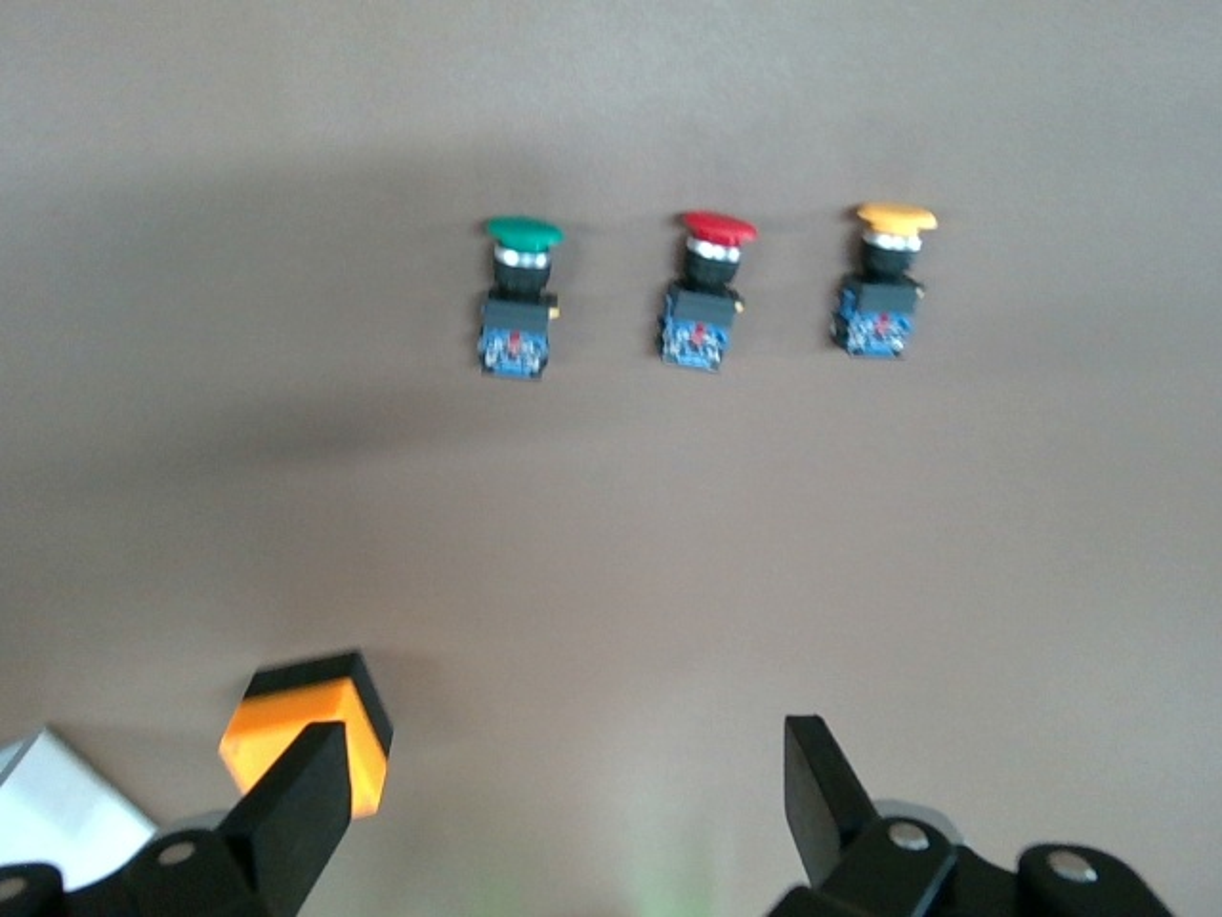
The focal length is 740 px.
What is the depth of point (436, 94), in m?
0.353
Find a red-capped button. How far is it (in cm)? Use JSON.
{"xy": [711, 228], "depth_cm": 36.7}
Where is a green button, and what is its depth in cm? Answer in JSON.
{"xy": [524, 234], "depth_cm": 35.7}
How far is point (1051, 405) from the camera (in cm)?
46.2
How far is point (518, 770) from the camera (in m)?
0.542
